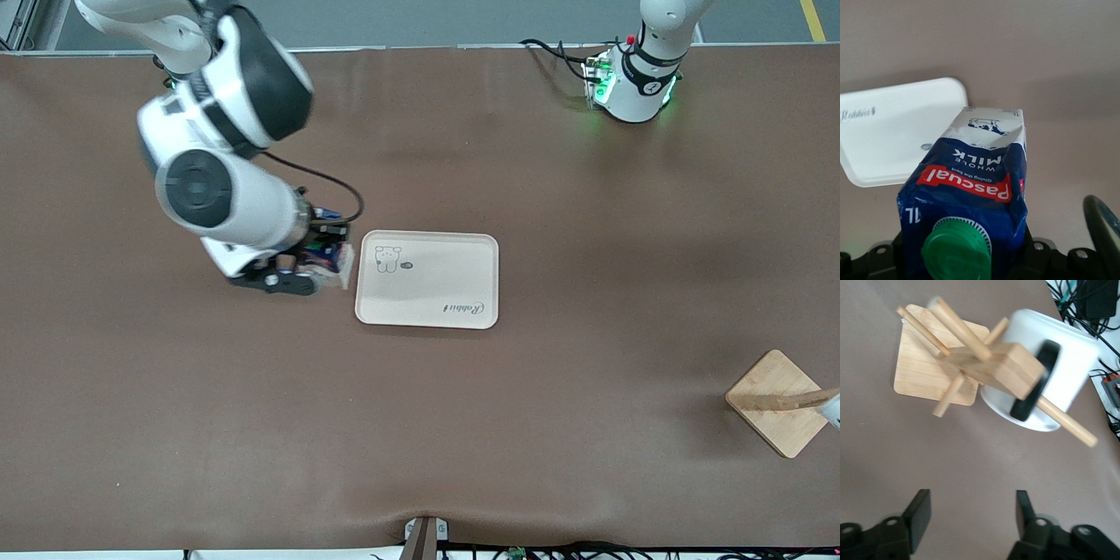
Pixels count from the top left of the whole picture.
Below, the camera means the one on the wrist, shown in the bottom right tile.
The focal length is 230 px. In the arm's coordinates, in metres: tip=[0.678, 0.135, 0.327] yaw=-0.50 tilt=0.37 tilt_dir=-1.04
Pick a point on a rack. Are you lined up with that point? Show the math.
Rack: pixel (990, 364)
Spot straight below the gripper: (930, 412)
Gap right in the picture ≈ 0.017 m
Gap up in the picture ≈ 0.100 m
Picture right, in the arm's axes = (cos(yaw), sin(yaw)) = (cos(-0.50), sin(-0.50)) = (0.878, -0.479)
Picture up, in the arm's axes = (-sin(yaw), cos(yaw)) = (0.479, 0.878)
Move = gap right · picture right + gap up · picture up = 0.017 · (0.878, -0.479) + 0.100 · (0.479, 0.878) = (0.063, 0.080) m
Goal = tip + move = (0.678, 0.135) + (0.063, 0.080) = (0.741, 0.215) m
Length of the move = √(0.063² + 0.080²) = 0.102 m
Lined up (within 0.02 m)? 0.102 ≥ 0.02, so no
